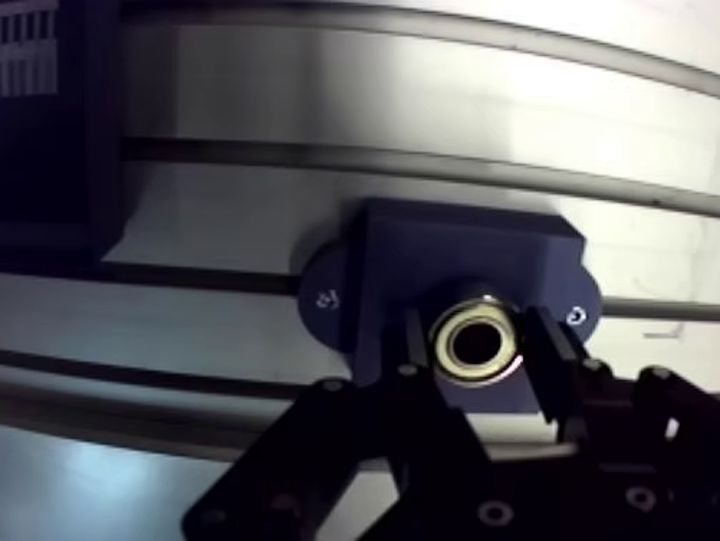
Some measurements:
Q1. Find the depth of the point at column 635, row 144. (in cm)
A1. about 18.7 cm

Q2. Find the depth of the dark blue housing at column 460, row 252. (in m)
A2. about 0.178 m

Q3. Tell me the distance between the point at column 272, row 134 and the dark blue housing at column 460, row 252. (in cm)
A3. about 7.6 cm

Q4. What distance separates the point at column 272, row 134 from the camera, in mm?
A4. about 185 mm

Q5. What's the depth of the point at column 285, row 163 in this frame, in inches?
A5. about 7.6 in

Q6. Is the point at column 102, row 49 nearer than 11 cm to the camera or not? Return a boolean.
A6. false

